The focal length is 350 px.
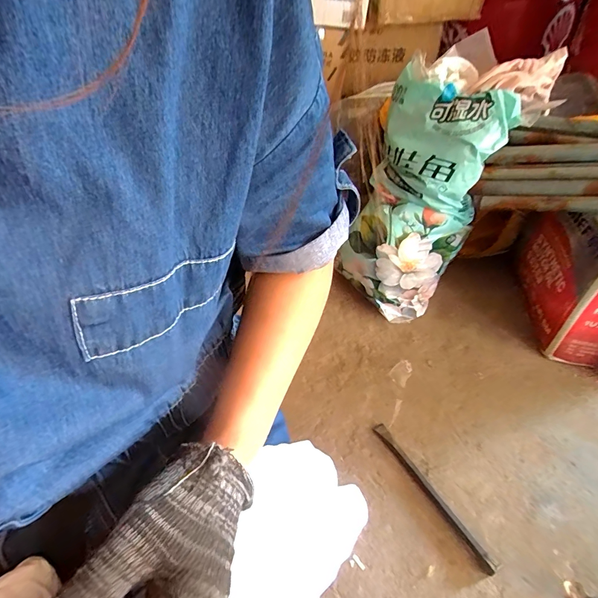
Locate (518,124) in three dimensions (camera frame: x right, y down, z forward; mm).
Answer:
(447, -356, 716)

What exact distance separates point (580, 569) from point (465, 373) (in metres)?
0.369

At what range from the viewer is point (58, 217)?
0.490ft

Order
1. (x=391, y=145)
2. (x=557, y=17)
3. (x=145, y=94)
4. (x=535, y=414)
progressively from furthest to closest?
(x=557, y=17) > (x=391, y=145) > (x=535, y=414) > (x=145, y=94)

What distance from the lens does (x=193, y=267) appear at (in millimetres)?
207

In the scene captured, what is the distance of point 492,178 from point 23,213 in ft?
2.868

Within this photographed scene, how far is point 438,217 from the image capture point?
794mm

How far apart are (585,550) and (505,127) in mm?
725

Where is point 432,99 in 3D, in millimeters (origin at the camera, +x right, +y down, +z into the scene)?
(265, -396, 698)

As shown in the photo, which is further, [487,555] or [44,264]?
[487,555]

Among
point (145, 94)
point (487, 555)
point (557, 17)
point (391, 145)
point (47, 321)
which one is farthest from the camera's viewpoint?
point (557, 17)

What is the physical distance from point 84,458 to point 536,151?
840mm

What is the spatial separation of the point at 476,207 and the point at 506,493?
594 millimetres

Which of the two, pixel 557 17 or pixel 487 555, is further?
pixel 557 17

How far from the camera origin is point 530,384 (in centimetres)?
78.0

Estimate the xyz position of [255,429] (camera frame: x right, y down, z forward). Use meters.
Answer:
(-0.033, 0.099, 0.267)

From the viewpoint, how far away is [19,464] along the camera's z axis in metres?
0.164

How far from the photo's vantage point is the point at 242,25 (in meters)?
0.148

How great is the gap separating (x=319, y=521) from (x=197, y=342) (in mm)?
202

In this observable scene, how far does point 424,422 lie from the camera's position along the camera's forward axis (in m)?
0.726

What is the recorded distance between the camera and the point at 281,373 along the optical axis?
0.931ft

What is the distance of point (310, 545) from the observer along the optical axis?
308mm
